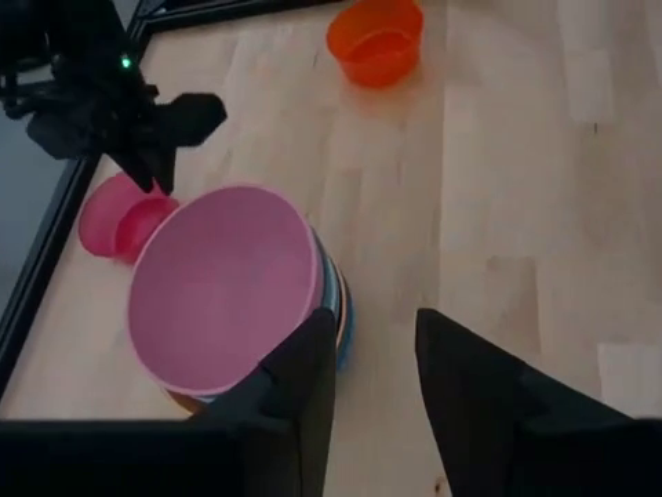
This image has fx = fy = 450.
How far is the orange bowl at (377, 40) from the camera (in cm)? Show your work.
Actual size ≈ 11.5 cm
Edges: (327, 44), (421, 44)
Apparent size = 421 - 327 = 94 px
Distance from the camera = focal length · actual size / apparent size = 450 · 11.5 / 94 = 55.1 cm
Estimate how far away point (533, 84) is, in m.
0.494
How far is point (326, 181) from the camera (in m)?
0.507
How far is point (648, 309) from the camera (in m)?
0.367
